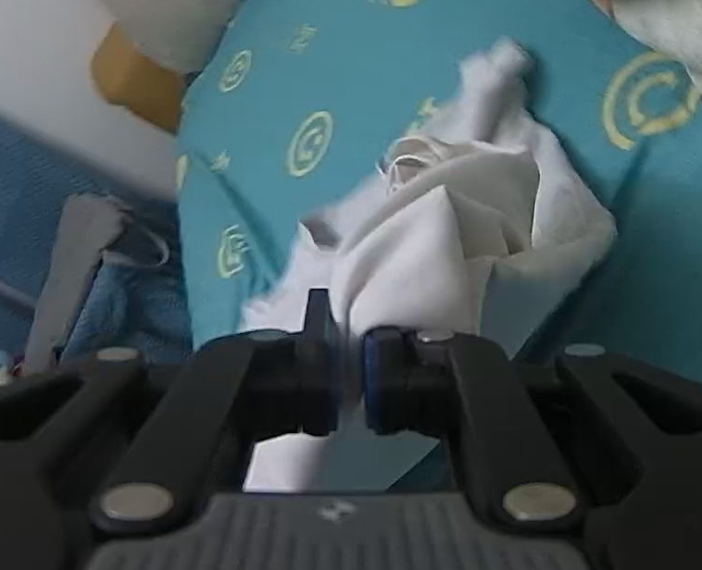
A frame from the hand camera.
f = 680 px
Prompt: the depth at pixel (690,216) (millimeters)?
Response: 317

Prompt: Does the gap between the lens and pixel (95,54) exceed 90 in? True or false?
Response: false

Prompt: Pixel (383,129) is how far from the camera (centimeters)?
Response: 59.9

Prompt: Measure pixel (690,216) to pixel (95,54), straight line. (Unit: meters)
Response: 1.257

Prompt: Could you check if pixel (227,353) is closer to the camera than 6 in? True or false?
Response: true

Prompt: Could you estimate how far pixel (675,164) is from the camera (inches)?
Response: 13.1

